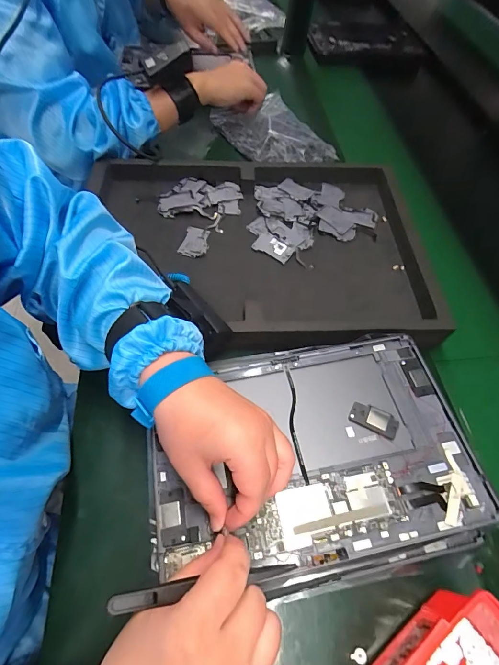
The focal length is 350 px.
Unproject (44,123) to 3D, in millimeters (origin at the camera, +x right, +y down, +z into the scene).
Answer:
(-267, -273, 459)

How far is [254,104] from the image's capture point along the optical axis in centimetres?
57.8

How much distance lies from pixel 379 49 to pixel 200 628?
3.447 feet

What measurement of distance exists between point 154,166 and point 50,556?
18.52 inches

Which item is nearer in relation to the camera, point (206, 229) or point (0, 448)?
point (0, 448)

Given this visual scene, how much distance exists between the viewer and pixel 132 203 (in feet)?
1.599

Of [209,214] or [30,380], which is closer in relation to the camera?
[30,380]

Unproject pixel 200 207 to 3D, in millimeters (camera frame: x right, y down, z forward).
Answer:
(-67, -171, 483)

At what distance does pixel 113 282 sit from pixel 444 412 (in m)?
0.297

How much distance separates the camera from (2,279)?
25.8 cm

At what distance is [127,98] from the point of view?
1.569 ft

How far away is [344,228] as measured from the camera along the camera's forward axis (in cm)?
47.2

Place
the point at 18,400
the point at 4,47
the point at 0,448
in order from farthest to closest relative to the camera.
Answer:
the point at 4,47 > the point at 18,400 > the point at 0,448

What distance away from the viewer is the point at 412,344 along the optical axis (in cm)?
34.2

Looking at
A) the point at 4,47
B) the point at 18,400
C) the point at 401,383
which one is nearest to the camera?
the point at 18,400

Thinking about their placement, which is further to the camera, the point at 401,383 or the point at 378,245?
the point at 378,245

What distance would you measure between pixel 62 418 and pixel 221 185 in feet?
1.205

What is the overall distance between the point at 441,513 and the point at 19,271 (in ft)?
1.180

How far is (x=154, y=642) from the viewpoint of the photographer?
18.1cm

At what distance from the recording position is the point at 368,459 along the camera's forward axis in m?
0.288

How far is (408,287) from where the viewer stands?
1.439 ft

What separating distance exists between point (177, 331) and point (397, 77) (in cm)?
88.0

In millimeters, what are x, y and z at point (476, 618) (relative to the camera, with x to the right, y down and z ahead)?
(176, 222, 274)
